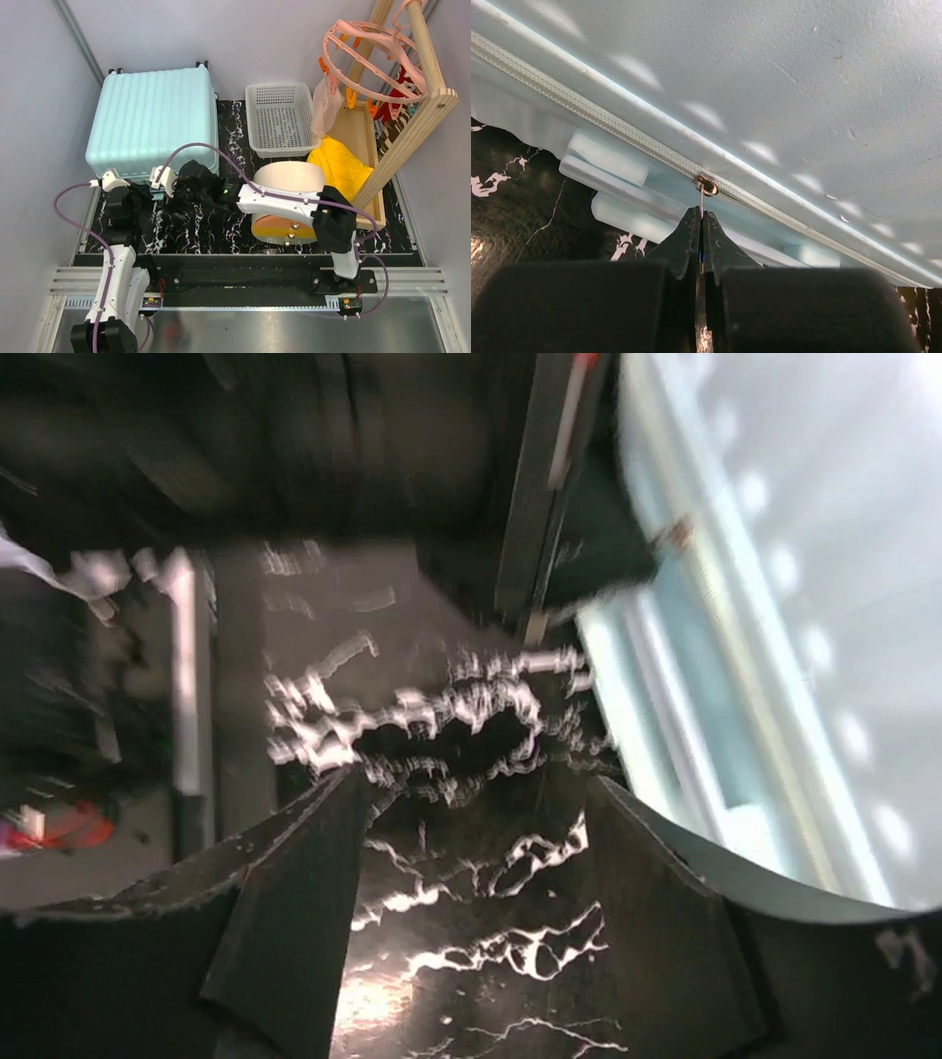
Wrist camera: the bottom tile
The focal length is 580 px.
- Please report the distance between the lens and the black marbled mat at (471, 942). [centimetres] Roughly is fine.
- 31 cm.
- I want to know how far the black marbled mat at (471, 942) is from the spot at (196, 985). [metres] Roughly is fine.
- 0.27 m.
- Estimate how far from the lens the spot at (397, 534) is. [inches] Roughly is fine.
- 6 in.
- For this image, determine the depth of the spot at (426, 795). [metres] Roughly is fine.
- 0.33 m.
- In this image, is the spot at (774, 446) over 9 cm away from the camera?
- Yep.
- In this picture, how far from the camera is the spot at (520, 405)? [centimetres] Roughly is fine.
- 14 cm.
